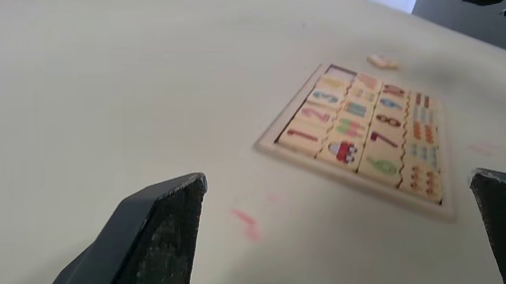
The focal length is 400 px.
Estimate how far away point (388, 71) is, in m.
0.45
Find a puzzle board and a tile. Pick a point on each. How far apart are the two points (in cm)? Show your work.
Puzzle board: pixel (369, 132), depth ≈ 29.9 cm
Tile: pixel (303, 137), depth ≈ 26.5 cm
Difference in the image plane ≈ 5.0 cm
Depth difference = 29.9 - 26.5 = 3.4 cm
Straight-line distance = sqrt(difference in the image plane^2 + depth difference^2) = sqrt(5.0^2 + 3.4^2) = 6.0 cm
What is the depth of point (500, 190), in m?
0.09
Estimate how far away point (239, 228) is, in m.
0.18
